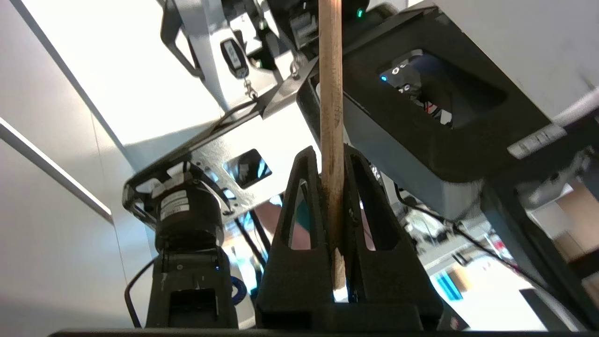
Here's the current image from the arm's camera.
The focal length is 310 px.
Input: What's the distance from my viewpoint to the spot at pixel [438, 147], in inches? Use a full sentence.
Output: The distance from the camera to the spot at pixel [438, 147] is 9.7 in.
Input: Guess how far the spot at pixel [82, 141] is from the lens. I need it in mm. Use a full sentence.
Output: The distance from the camera to the spot at pixel [82, 141] is 680 mm.
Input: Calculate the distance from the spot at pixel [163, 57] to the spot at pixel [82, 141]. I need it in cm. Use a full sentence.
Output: The straight-line distance between the spot at pixel [163, 57] and the spot at pixel [82, 141] is 34.4 cm.
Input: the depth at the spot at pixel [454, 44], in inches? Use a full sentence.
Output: Along the camera's viewing axis, the spot at pixel [454, 44] is 12.7 in out.
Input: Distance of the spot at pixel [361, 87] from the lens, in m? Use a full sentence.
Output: Looking through the camera, the spot at pixel [361, 87] is about 0.334 m away.
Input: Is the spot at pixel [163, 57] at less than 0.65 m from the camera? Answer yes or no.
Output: no
